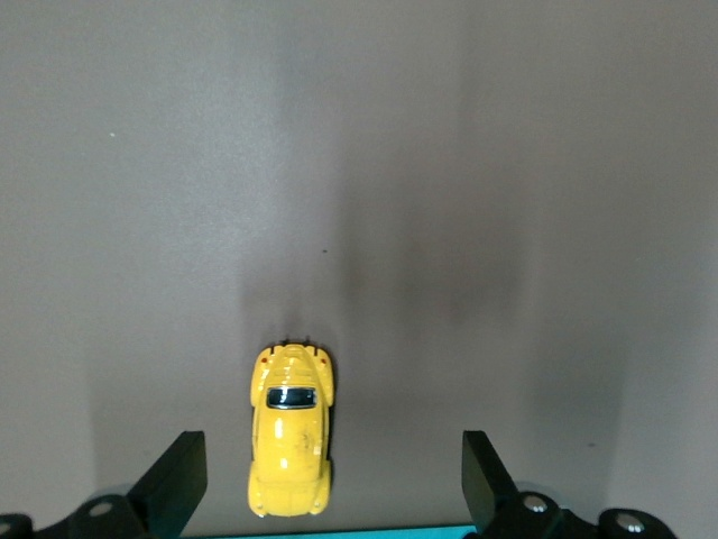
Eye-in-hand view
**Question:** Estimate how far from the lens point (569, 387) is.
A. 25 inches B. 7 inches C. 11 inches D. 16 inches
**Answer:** C.

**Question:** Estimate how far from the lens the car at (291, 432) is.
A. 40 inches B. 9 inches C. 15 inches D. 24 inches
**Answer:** B.

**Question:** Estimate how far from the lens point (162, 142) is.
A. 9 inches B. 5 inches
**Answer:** A.

